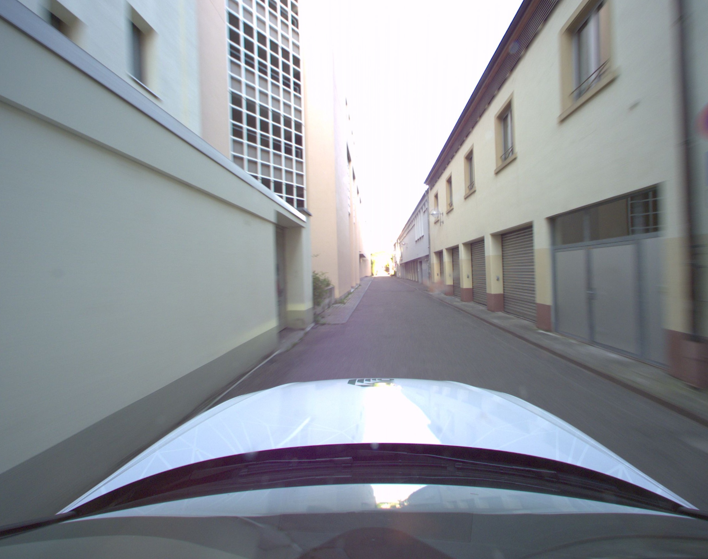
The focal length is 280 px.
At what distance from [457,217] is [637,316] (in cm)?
1038

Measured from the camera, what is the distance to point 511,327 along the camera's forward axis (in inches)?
298

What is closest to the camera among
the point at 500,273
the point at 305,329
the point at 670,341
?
the point at 670,341

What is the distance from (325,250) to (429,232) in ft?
36.1

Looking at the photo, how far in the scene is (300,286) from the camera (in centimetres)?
757

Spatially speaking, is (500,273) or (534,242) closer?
(534,242)

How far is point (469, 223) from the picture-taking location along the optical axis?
12.4m

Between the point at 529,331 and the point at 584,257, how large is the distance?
2.19 meters

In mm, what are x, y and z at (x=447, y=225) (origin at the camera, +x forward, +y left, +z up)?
(16223, -5462, 3156)

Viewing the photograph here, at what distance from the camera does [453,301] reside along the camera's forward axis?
13812 mm

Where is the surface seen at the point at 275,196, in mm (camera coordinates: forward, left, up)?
(5485, 1482, 1579)

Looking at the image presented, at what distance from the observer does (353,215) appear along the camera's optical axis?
26387 millimetres

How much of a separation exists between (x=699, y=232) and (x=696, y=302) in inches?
35.8

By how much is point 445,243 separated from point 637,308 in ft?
41.1

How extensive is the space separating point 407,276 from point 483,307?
34809 mm

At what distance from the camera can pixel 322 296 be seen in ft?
34.6

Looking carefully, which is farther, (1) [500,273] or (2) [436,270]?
(2) [436,270]

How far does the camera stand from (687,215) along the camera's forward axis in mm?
3505

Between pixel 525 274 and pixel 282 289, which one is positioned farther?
pixel 525 274

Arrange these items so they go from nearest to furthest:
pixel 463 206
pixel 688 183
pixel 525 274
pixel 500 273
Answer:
1. pixel 688 183
2. pixel 525 274
3. pixel 500 273
4. pixel 463 206

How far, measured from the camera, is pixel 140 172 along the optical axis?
2.48 metres

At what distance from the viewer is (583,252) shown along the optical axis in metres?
5.75

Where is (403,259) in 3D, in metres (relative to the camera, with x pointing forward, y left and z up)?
(44.50, -7.93, 3.11)
